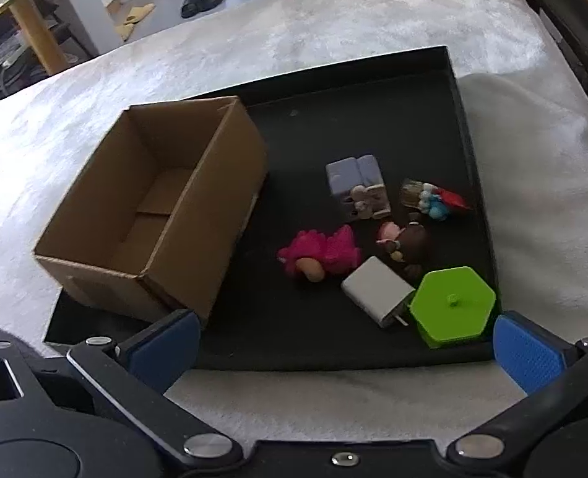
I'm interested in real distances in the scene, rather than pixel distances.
Based on this photo, what's the distance between the spot at column 161, row 181 and the spot at column 443, row 80?
=> 32.4 cm.
ok so the spot at column 24, row 38 and the spot at column 308, row 92, which one is further away from the camera in this shot
=> The spot at column 24, row 38.
Which is farther from the spot the photo was taken from, the spot at column 441, row 220 or the spot at column 98, row 361?
=> The spot at column 441, row 220.
